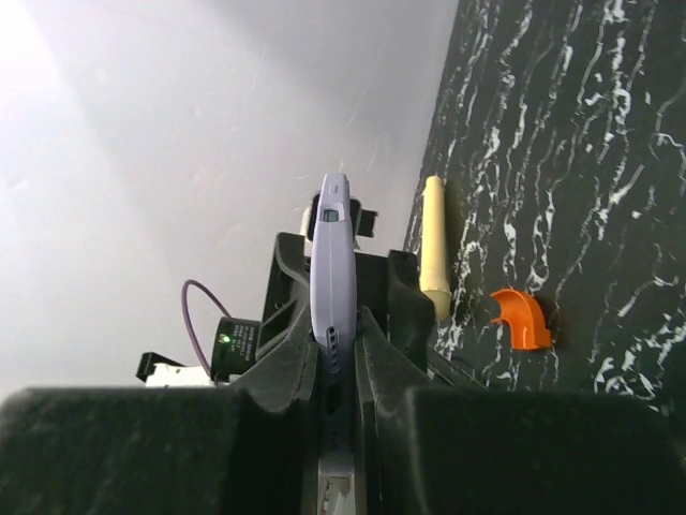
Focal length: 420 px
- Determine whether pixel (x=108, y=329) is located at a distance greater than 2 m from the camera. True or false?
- False.
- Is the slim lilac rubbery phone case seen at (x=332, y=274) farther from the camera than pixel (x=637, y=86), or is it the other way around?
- I think pixel (x=637, y=86).
